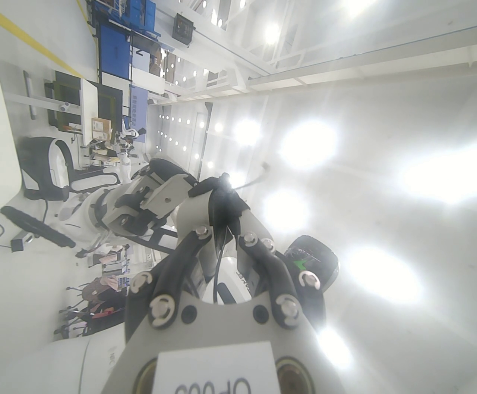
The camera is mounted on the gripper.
### What is the distance between the camera and the surface at [86, 216] (cm)? Say it as you would aloud.
twenty-two centimetres

### What is the distance between the camera and the surface at [352, 14] (cm)? Say it as you would aloud.
three hundred sixteen centimetres

### What is the distance between the camera and the surface at [174, 42] (cm)? Say it as you would aloud.
four hundred twelve centimetres

